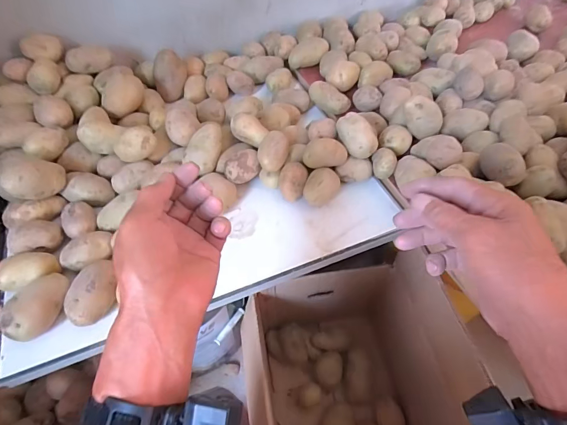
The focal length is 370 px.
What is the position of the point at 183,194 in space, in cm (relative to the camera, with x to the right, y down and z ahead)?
(-9.3, -1.7, 34.4)

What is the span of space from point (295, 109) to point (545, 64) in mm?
534

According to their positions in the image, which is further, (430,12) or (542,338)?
(430,12)

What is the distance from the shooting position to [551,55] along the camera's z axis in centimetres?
79.9

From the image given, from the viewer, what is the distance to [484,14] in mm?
939

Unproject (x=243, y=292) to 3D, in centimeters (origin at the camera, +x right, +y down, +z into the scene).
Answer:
(-5.6, 11.2, 52.0)

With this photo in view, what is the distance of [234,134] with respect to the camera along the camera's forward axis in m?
0.625

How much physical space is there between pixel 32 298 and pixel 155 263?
296 mm

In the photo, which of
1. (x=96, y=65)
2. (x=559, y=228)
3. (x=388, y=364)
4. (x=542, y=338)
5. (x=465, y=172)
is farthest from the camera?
(x=388, y=364)

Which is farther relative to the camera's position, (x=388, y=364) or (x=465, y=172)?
(x=388, y=364)

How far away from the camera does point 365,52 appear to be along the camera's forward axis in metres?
0.793

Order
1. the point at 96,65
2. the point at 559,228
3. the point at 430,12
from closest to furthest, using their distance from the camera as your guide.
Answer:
the point at 559,228 → the point at 96,65 → the point at 430,12

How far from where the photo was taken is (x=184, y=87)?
30.17 inches

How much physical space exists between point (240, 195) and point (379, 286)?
341 millimetres

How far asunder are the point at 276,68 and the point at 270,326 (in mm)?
553

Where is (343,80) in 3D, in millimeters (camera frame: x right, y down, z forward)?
(118, -261, 730)

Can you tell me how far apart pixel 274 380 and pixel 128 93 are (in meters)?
0.652

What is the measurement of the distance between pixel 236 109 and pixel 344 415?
629mm

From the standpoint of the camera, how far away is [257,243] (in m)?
0.562

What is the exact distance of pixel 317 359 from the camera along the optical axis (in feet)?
2.591

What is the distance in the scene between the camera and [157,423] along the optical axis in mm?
240

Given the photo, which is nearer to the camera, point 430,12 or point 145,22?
point 145,22

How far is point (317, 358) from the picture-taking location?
791 millimetres
